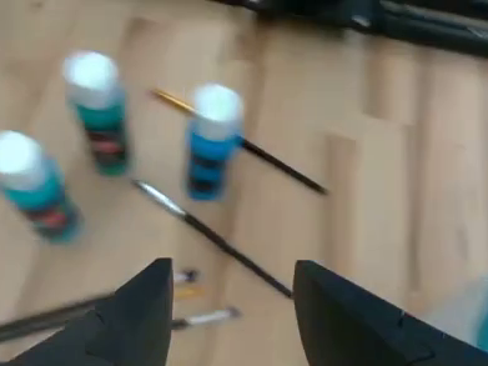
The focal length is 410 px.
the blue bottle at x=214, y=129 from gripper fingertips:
0.153 m
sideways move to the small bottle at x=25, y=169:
Left: 0.103 m
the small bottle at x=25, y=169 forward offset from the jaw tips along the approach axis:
0.114 m
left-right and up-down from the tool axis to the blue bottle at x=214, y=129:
Left: 0.003 m; up: 0.025 m
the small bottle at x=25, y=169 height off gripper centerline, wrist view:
Up: 0.009 m
